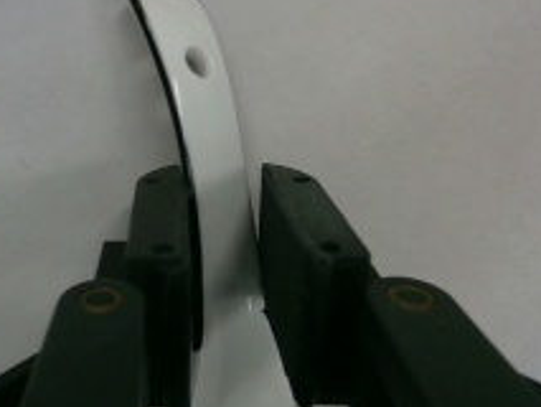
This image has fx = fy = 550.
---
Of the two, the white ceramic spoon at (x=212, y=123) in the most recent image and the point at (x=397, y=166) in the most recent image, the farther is the point at (x=397, y=166) in the most recent image.
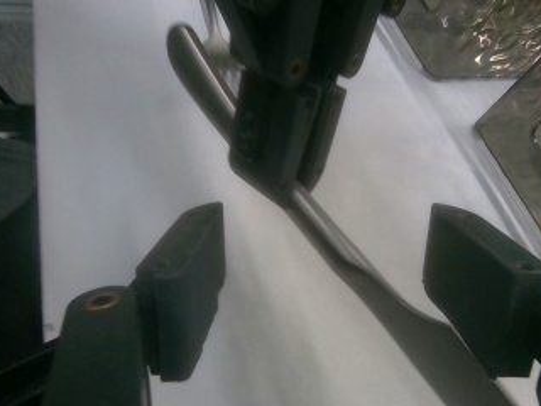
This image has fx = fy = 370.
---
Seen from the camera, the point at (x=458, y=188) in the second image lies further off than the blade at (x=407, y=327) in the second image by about 14.1 centimetres.
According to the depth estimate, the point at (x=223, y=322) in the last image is 16.0 centimetres from the camera.
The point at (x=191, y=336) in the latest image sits 7.2 centimetres from the camera.
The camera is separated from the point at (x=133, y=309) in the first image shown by 6.4 centimetres.
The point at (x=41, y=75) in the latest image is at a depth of 20.2 centimetres.
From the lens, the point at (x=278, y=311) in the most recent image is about 16.7 centimetres away.
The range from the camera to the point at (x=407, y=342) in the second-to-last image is 6.4 centimetres.
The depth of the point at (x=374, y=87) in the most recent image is 26.0 centimetres.
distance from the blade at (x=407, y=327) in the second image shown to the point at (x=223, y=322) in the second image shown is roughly 9.2 centimetres
